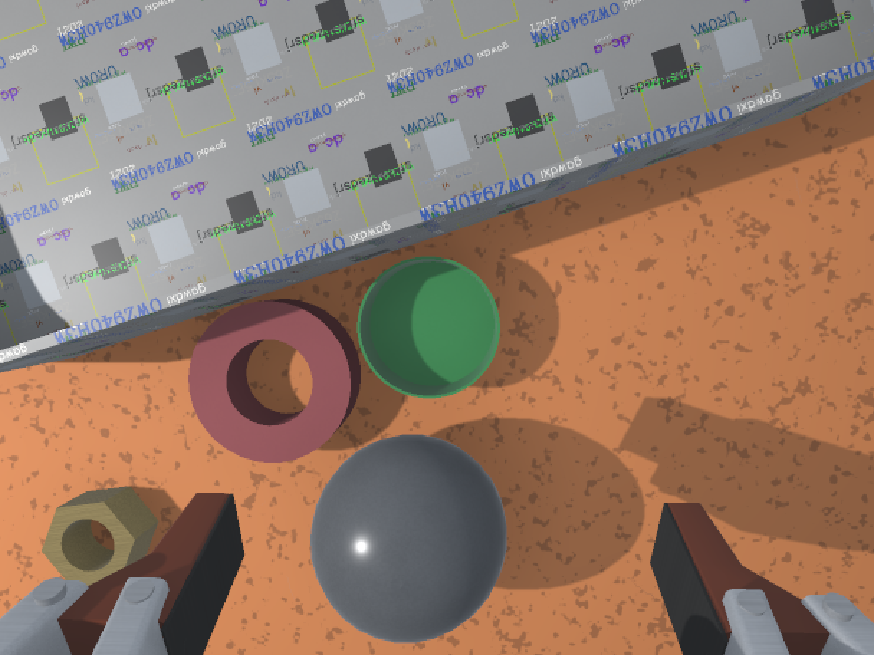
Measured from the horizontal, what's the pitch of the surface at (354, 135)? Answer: 0°
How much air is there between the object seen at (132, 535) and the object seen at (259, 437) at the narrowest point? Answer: 5.0 cm
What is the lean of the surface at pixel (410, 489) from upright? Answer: 41°
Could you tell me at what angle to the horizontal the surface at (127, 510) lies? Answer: 90°
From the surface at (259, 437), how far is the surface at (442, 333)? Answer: 7.8 cm
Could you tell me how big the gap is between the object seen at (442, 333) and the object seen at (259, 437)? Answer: 0.7 cm
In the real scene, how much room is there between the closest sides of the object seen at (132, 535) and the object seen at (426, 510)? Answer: 7.5 cm
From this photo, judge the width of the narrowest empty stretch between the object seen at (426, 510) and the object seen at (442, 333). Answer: 1.3 cm
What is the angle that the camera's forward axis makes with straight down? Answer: 6°
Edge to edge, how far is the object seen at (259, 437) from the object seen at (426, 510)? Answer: 1.1 cm
